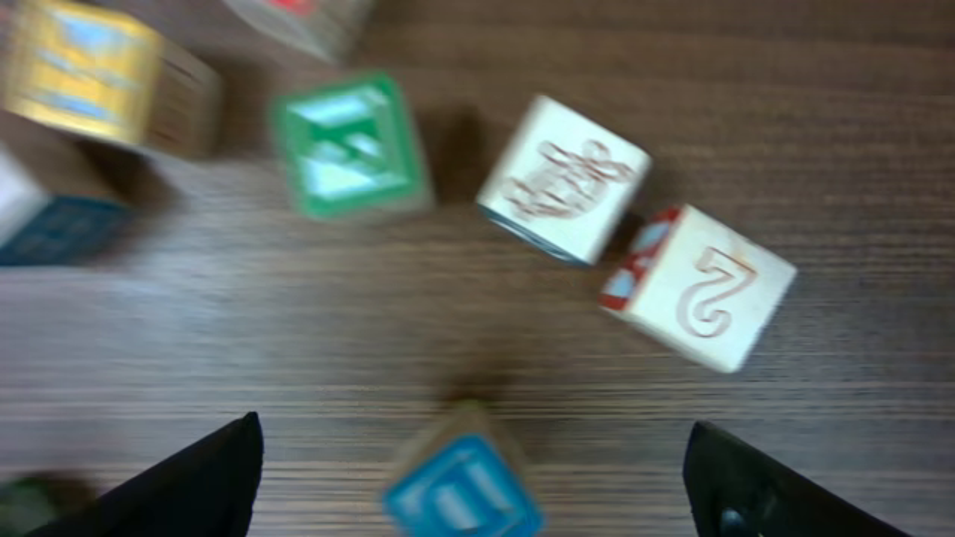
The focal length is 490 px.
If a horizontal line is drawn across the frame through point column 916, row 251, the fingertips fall below it.
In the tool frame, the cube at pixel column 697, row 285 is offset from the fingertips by 2.1 in to the right, 0.7 in up and 1.3 in forward.
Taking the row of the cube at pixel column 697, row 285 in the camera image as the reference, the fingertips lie below it.
